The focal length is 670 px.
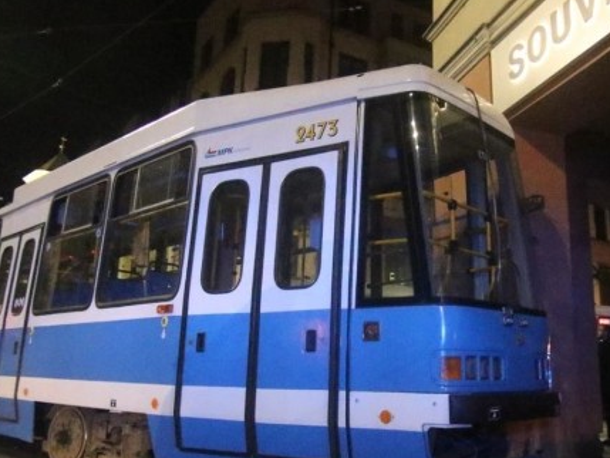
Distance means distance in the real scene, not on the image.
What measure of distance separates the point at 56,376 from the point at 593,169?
6553mm

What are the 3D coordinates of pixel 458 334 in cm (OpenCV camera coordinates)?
(102, 70, 433)

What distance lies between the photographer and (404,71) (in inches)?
194

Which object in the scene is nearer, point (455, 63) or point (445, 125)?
point (445, 125)

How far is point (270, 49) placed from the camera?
24645mm

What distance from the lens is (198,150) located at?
19.6 ft

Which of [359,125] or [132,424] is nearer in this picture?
[359,125]

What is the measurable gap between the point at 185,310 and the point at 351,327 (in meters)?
1.68

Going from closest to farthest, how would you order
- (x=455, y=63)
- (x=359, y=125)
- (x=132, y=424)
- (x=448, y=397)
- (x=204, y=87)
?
(x=448, y=397) < (x=359, y=125) < (x=132, y=424) < (x=455, y=63) < (x=204, y=87)

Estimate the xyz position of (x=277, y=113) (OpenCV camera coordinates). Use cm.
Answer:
(-21, -94, 549)

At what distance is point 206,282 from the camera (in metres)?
5.61

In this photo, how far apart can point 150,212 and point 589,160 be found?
512cm

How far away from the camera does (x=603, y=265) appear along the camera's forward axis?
31031 mm

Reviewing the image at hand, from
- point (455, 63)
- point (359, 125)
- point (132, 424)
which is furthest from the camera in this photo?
point (455, 63)

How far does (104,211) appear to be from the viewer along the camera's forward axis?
23.3 feet

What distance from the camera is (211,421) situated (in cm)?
527

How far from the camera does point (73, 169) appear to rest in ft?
25.8

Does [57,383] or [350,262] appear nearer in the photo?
[350,262]

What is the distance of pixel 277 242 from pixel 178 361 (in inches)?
53.3

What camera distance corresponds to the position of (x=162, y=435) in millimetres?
5629

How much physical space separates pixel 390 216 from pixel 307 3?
2181cm

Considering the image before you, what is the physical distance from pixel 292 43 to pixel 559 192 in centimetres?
1858

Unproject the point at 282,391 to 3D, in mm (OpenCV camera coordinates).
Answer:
(-154, 1183, 4867)
